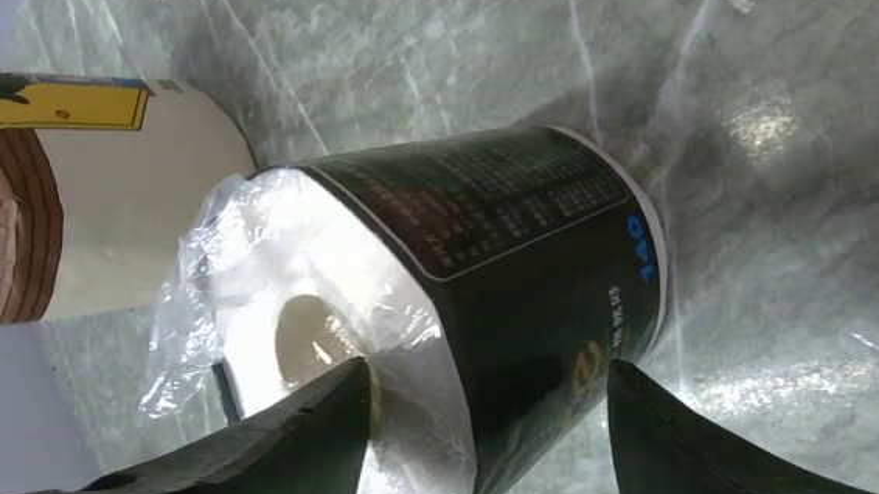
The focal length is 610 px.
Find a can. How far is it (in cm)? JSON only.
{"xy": [112, 162], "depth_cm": 25.5}
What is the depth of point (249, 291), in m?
0.146
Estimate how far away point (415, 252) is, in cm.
11.8
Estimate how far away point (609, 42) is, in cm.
18.6
